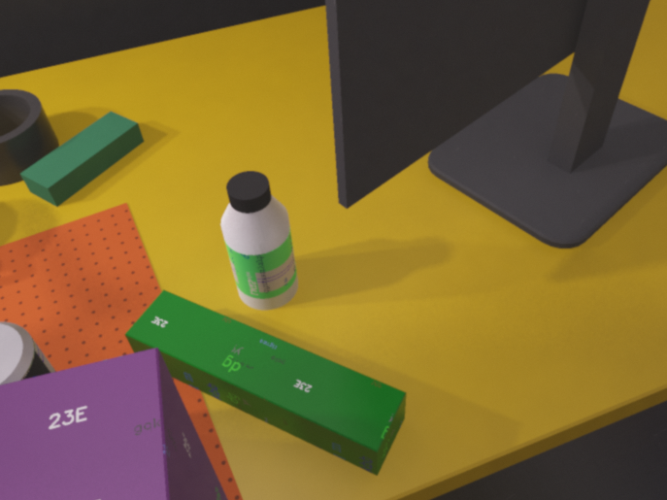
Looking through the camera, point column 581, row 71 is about 51.6 centimeters away.
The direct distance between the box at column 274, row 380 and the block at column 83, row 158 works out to 32.6 centimeters.
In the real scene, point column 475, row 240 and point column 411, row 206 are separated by 6.8 centimeters, point to point.
